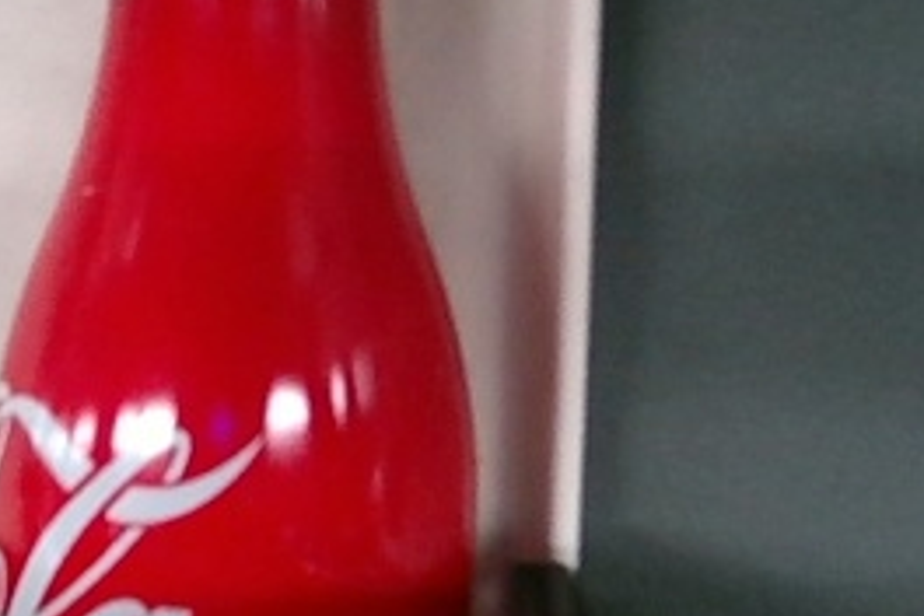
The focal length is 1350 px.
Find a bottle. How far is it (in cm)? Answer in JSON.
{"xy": [232, 404], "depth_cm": 12.4}
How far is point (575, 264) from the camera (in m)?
0.164
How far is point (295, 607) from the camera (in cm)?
12.4
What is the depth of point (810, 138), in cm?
16.8
